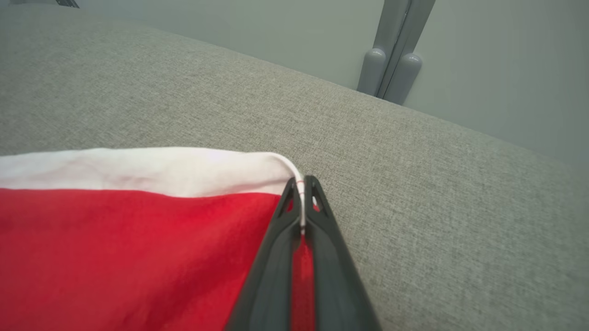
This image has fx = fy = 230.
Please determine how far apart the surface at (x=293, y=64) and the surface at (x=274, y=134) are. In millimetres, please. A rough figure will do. They're about 369 millimetres apart.
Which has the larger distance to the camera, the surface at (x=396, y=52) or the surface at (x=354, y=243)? The surface at (x=396, y=52), I'd say.
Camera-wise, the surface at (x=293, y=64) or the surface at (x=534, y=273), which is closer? The surface at (x=534, y=273) is nearer.
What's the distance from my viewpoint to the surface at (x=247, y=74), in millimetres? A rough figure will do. Maybe 173 millimetres.
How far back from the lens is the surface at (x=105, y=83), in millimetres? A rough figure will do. The depth is 164 millimetres.
